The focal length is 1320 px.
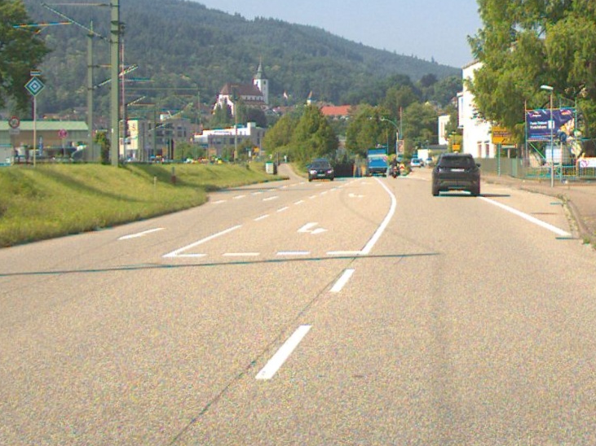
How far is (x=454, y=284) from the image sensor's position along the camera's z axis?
15943 mm

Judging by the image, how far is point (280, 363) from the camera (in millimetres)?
10053

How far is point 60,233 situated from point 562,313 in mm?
18297

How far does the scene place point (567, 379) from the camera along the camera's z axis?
9173 millimetres

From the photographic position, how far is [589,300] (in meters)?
14.1

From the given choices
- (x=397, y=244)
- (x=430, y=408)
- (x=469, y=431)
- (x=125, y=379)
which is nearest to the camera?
(x=469, y=431)

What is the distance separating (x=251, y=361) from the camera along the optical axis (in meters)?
10.2

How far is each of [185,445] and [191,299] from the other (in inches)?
298

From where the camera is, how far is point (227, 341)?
446 inches

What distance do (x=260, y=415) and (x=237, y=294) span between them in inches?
282

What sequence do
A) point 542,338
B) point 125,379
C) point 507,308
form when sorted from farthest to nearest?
point 507,308 → point 542,338 → point 125,379

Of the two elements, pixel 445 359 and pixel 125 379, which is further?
pixel 445 359

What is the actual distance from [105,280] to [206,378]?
8.45 metres

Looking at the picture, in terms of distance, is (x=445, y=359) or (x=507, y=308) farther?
(x=507, y=308)

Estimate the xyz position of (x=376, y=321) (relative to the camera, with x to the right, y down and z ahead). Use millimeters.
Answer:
(749, 891, 12613)

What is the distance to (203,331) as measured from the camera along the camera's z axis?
12024 millimetres

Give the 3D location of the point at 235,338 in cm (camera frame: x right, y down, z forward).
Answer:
(-52, 94, 1148)

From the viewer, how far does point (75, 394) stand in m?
8.84

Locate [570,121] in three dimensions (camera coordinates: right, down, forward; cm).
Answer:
(1564, -555, 7470)

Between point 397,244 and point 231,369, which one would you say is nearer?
point 231,369

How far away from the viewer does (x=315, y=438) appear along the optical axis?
24.1 ft

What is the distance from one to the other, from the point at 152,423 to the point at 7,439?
83cm

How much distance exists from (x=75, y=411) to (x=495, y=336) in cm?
441
